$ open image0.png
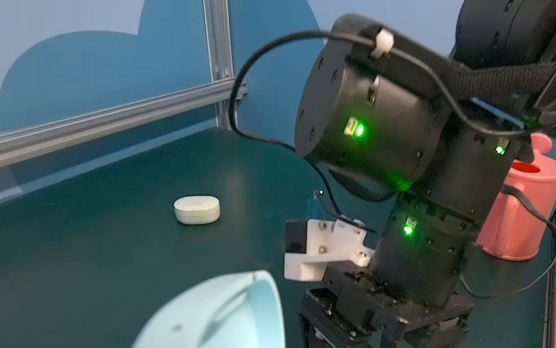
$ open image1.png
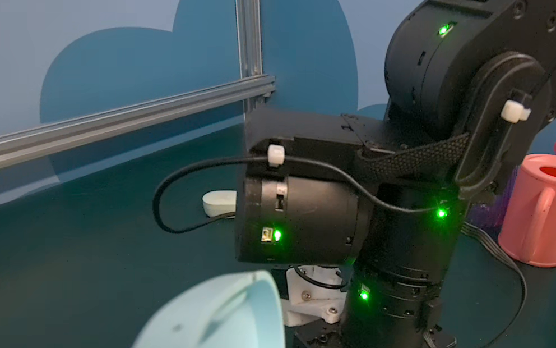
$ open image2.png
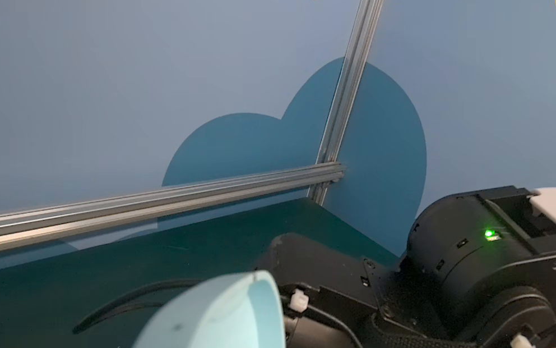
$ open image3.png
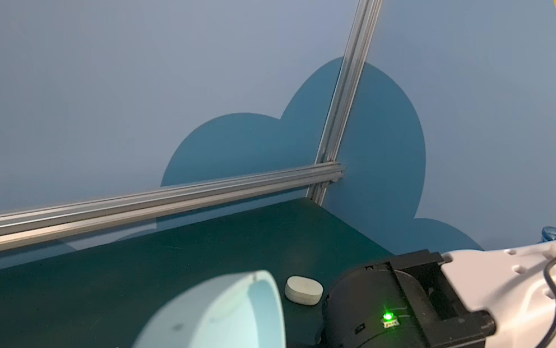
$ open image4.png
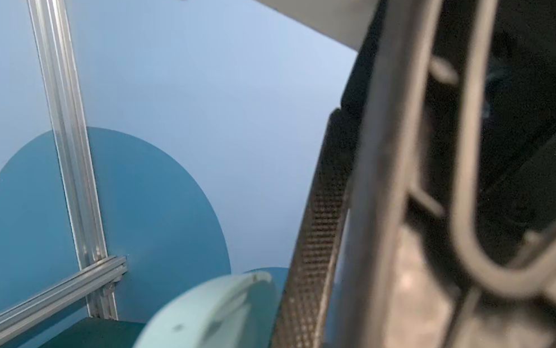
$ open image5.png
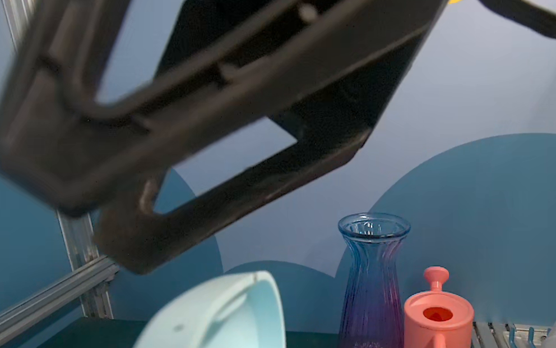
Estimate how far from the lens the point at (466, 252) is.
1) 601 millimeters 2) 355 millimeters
1
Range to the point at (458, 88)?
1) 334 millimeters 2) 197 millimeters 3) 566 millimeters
3
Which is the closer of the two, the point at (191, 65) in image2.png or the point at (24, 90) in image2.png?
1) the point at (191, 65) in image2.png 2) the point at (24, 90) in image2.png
2
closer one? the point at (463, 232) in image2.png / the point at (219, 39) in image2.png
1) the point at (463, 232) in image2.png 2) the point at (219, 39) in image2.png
1
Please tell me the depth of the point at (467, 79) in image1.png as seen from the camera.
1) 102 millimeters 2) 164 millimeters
2
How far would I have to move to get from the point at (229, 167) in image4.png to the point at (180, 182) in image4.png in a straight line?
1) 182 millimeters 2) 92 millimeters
2
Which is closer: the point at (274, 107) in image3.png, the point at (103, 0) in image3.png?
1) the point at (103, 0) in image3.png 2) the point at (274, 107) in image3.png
1
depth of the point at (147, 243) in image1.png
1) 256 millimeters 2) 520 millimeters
2
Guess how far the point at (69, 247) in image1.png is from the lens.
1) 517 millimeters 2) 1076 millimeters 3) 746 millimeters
1
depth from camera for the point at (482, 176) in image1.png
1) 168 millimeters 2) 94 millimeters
1
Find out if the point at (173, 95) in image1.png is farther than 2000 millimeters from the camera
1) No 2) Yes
1
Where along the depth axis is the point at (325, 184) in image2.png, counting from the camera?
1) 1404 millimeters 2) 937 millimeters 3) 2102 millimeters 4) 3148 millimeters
2
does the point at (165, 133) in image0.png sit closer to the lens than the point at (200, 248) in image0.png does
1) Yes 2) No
2
